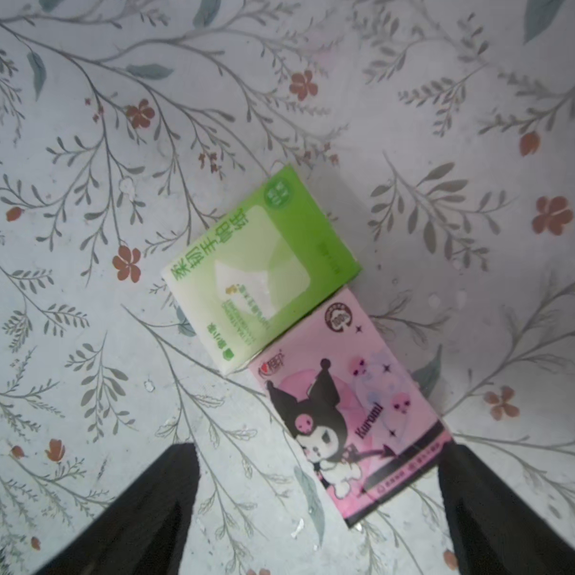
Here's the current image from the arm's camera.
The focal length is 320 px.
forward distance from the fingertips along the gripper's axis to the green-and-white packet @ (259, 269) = 5.9 cm
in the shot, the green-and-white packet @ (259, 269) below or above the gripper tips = Above
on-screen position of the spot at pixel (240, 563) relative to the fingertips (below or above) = Below
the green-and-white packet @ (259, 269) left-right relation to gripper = Left
